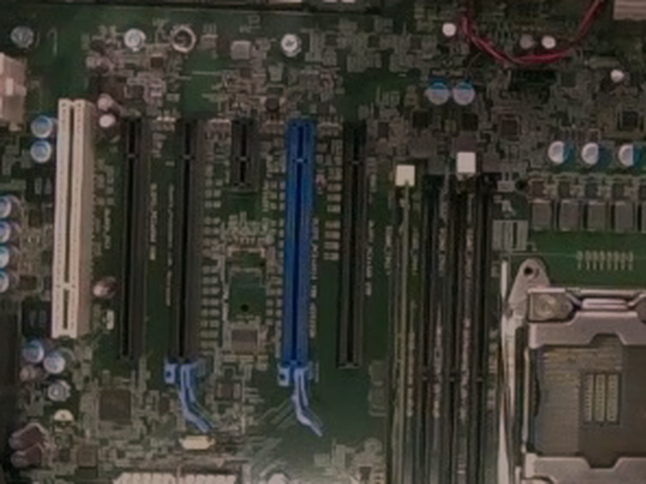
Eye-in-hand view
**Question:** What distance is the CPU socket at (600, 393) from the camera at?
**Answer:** 32 cm

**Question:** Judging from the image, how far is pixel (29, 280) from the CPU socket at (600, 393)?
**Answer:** 22 cm

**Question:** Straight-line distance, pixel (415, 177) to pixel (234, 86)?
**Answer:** 8 cm

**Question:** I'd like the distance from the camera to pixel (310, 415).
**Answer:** 33 cm

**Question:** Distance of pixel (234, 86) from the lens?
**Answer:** 33 cm

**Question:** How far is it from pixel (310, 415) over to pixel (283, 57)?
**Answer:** 14 cm

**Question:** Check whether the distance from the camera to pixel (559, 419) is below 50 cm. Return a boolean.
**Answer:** true

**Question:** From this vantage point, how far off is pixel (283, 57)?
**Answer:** 32 cm

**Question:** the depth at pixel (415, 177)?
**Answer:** 32 cm

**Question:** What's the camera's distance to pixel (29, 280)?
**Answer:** 33 cm

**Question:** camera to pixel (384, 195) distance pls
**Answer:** 32 cm

